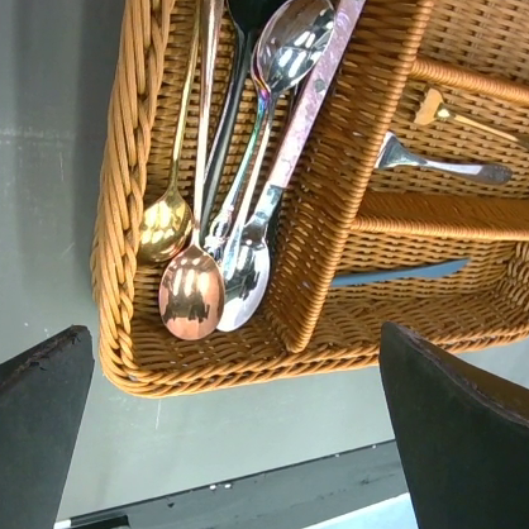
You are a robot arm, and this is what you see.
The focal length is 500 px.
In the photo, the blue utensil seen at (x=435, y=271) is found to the right of the gripper.
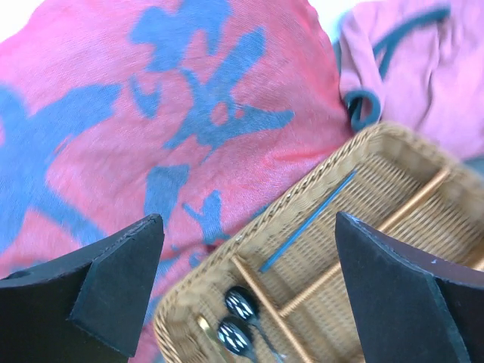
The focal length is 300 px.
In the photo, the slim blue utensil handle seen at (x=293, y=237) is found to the right of the gripper.
